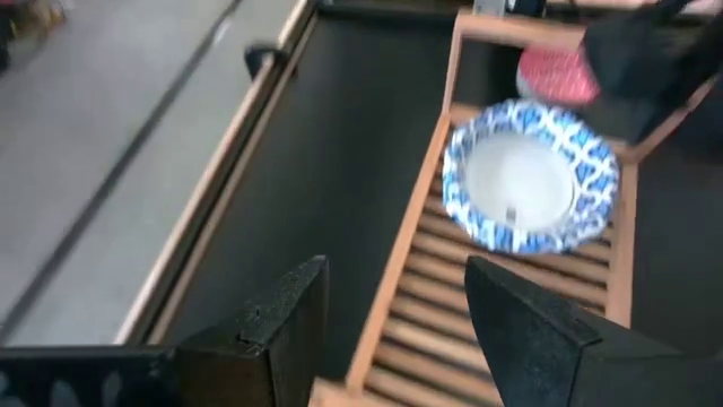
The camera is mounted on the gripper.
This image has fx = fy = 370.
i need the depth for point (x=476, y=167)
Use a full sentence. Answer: As far as I can tell, point (x=476, y=167) is 0.445 m from the camera.
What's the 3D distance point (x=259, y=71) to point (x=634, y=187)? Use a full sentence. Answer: Measured point to point, point (x=259, y=71) and point (x=634, y=187) are 0.563 m apart.
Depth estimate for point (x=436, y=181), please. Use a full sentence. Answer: In this image, the depth of point (x=436, y=181) is roughly 0.472 m.
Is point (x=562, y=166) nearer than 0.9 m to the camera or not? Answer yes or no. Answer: yes
